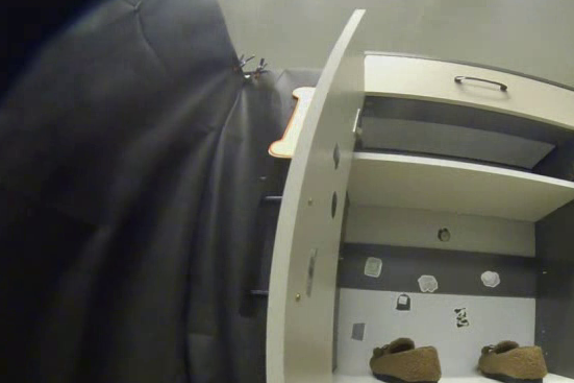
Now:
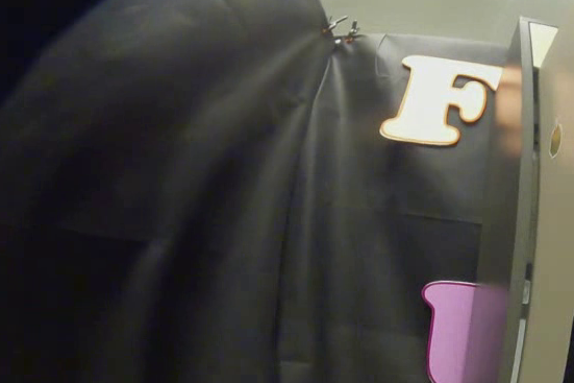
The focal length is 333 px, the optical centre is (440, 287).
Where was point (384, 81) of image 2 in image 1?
[277, 111]
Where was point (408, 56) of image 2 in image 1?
[298, 88]
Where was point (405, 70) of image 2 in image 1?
[294, 100]
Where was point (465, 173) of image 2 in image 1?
hidden
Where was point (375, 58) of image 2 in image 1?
[273, 91]
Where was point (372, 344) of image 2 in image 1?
[261, 322]
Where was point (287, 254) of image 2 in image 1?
[195, 248]
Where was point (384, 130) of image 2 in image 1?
[272, 150]
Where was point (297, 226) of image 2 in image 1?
[204, 228]
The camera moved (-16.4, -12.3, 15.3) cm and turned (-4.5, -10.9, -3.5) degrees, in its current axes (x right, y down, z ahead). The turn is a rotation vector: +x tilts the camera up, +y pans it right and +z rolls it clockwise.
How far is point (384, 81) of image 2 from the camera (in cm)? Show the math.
Same point in image 1: (277, 111)
Lens distortion: too large to triangulate
Depth ≈ 65.6 cm
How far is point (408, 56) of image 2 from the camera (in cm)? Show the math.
Same point in image 1: (298, 88)
Lens distortion: too large to triangulate
Depth ≈ 64.9 cm
